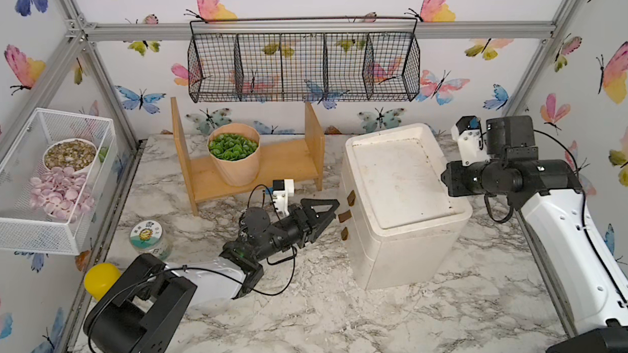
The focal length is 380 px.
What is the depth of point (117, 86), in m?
1.104
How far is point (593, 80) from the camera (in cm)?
84.3
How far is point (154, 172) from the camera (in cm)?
116.6
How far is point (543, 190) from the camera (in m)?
0.512
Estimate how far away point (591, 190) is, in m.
0.864
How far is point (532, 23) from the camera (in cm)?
95.7
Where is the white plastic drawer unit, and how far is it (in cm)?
(405, 231), 73.1 cm
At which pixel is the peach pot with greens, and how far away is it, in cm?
(234, 148), 93.8 cm
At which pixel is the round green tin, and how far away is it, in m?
(145, 235), 0.921 m
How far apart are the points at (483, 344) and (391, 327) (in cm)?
20.0
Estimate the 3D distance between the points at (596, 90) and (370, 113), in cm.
56.9
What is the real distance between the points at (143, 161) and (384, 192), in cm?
77.1
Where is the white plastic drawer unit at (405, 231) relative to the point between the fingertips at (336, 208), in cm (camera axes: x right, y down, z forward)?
12.4, 3.7, -7.4
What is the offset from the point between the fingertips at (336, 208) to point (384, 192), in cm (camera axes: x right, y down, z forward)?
10.1, -3.5, 0.1
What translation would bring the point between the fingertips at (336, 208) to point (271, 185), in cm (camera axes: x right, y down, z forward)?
-13.8, -4.9, 0.5
